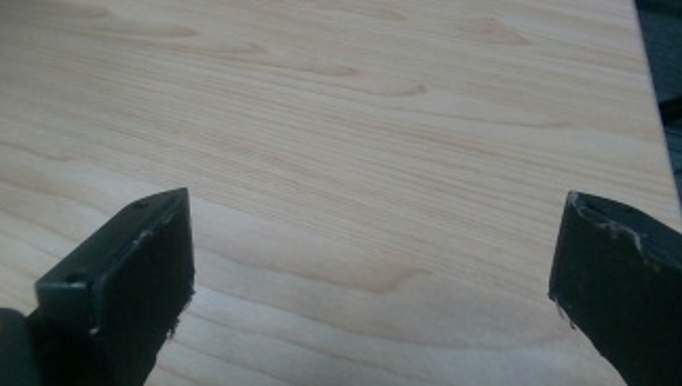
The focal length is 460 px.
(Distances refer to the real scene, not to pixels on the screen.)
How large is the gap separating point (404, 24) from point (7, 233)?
8.09 inches

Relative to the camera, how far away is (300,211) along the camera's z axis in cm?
16.3

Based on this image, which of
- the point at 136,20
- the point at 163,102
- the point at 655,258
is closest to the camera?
the point at 655,258

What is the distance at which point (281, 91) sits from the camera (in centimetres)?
20.5

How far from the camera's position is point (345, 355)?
0.13 metres

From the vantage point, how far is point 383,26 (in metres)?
0.25

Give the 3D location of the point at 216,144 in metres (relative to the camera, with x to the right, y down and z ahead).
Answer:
(-0.049, -0.019, 0.180)

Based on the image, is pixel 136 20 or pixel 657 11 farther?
pixel 657 11

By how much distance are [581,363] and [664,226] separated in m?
0.07

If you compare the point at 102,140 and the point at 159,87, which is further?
the point at 159,87

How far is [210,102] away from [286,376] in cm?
12.1

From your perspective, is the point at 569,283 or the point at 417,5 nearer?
the point at 569,283

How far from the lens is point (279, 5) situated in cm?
25.1

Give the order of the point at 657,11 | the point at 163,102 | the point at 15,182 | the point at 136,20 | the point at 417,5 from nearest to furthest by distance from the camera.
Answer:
1. the point at 15,182
2. the point at 163,102
3. the point at 136,20
4. the point at 417,5
5. the point at 657,11

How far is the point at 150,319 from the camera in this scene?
3.04 inches

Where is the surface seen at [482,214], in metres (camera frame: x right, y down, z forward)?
(0.052, 0.008, 0.170)

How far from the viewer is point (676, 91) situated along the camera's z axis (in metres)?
1.23

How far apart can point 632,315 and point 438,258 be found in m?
0.08

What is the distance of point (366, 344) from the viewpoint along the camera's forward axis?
13.5 centimetres

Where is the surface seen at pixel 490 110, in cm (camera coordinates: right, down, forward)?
(6.7, -3.7, 20.9)

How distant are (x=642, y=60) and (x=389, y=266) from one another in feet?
0.65

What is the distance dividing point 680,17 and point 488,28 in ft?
5.43

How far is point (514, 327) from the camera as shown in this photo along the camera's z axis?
143 millimetres
